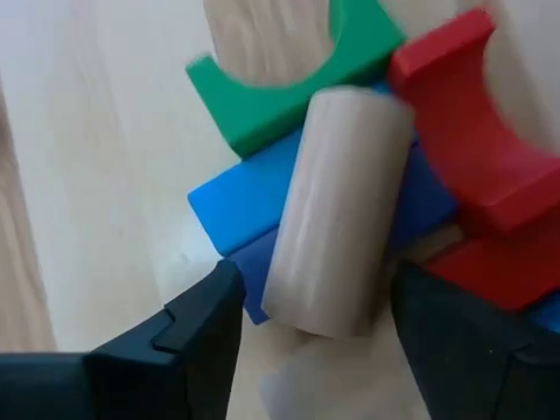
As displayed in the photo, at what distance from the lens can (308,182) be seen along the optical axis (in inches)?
3.86

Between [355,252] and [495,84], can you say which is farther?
[495,84]

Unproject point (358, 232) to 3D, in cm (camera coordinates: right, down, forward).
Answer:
(1.9, 0.6, 9.2)

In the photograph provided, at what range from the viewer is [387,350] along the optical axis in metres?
0.130

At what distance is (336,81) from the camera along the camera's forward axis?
0.108 meters

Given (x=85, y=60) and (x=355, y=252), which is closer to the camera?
(x=355, y=252)

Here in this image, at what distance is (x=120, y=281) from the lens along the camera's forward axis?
0.140 m

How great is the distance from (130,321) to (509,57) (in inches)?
6.59

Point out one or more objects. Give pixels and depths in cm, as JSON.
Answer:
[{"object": "blue block", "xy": [243, 204], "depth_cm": 12.1}, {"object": "tan cylinder", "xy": [336, 211], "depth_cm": 9.3}]

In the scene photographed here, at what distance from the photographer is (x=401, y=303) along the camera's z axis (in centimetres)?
9.5

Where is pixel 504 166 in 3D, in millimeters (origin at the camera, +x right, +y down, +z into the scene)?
(68, -13, 113)

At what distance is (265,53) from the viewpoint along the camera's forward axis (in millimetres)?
141

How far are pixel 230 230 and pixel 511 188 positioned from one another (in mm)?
84

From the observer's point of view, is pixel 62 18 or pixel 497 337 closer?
pixel 497 337

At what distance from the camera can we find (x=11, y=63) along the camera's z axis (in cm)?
15.0

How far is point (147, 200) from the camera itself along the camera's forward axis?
0.463 feet

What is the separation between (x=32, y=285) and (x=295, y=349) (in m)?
0.103

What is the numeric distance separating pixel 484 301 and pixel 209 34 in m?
0.129
